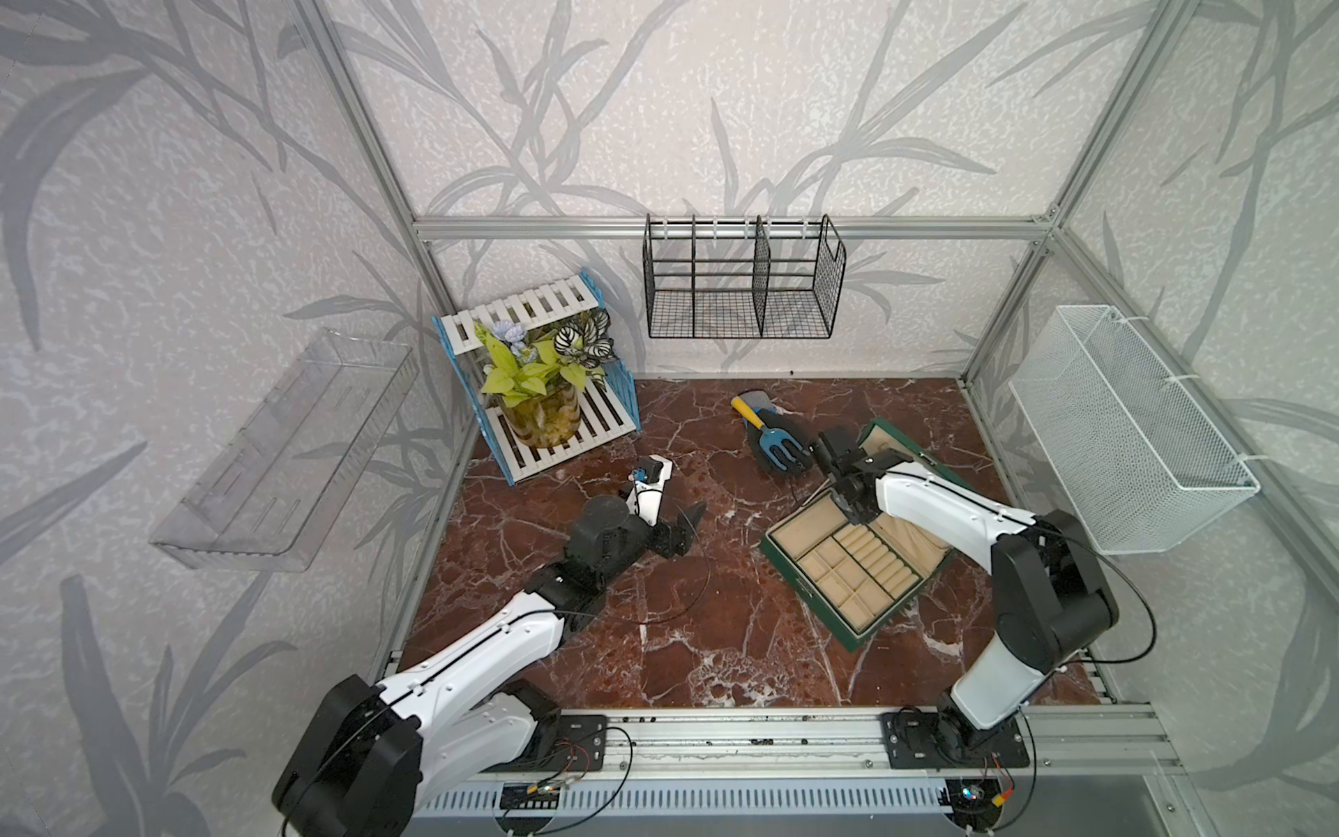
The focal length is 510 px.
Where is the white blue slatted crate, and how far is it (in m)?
(609, 410), 1.143 m
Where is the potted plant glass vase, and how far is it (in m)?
(538, 378), 0.881 m
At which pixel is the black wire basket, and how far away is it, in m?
(704, 278), 1.078 m
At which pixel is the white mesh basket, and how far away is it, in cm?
(1141, 468), 64.6 cm
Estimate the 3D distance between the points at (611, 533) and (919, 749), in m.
0.556
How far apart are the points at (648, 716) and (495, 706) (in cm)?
25.9
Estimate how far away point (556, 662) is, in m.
0.827
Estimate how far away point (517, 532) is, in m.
0.980
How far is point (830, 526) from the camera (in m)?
0.933
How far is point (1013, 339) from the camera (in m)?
1.120
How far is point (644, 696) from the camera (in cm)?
79.3
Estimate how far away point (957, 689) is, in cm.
64.6
